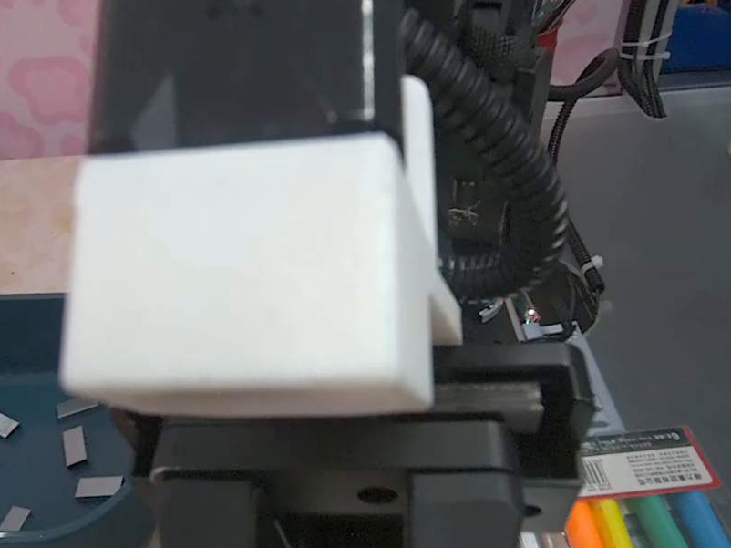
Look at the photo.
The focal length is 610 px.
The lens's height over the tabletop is 12.7 inches.
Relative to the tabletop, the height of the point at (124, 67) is 11.7 inches.
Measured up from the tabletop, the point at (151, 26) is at 11.8 inches.
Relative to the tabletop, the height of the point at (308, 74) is 11.7 inches.
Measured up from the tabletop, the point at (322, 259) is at 11.3 inches.
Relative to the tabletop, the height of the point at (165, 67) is 11.7 inches.
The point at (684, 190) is 0.0 inches above the tabletop.
